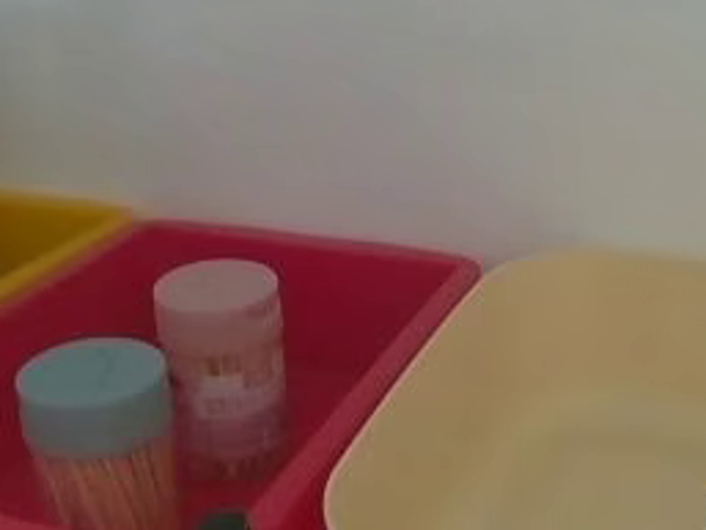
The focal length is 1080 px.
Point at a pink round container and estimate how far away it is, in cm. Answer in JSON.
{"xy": [215, 306], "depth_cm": 41.1}
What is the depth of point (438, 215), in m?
0.494
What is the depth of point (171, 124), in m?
0.522
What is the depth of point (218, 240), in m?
0.511
